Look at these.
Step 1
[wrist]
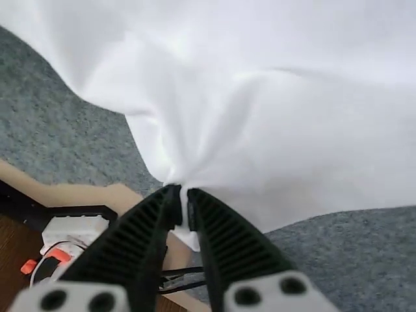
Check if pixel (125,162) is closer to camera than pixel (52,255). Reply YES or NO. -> YES.
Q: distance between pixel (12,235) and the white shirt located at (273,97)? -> The white shirt located at (273,97) lies at a distance from pixel (12,235) of about 27.2 cm.
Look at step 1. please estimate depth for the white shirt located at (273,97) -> The white shirt located at (273,97) sits 13.3 cm from the camera.
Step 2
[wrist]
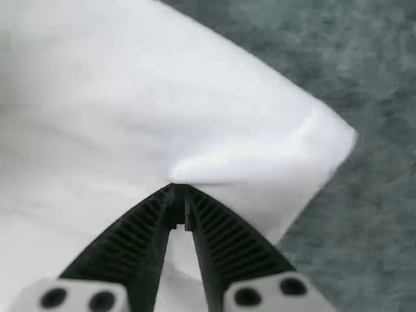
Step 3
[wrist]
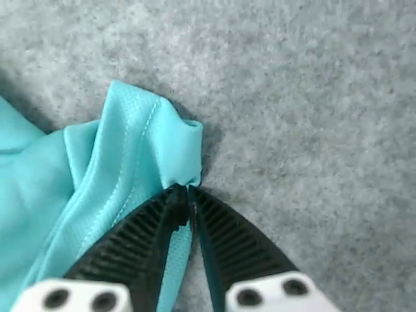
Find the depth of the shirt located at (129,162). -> The camera is separated from the shirt located at (129,162) by 11.7 cm.
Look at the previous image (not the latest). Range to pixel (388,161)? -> From where the picture was taken, pixel (388,161) is about 12.8 cm away.
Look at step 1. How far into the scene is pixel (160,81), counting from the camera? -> Along the camera's viewing axis, pixel (160,81) is 13.5 cm out.
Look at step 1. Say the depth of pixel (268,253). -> The depth of pixel (268,253) is 8.9 cm.
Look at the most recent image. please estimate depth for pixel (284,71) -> Pixel (284,71) has a depth from the camera of 10.7 cm.
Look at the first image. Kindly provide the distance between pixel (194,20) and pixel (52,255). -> Straight-line distance, pixel (194,20) to pixel (52,255): 23.0 cm.
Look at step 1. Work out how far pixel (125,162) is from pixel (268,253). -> Pixel (125,162) and pixel (268,253) sit about 12.8 cm from each other.
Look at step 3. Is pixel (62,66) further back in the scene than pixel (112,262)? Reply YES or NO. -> YES.
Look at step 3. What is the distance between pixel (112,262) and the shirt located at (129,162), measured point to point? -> The shirt located at (129,162) lies at a distance from pixel (112,262) of about 4.1 cm.
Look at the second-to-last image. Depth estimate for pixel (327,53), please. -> From where the picture was taken, pixel (327,53) is about 11.3 cm away.
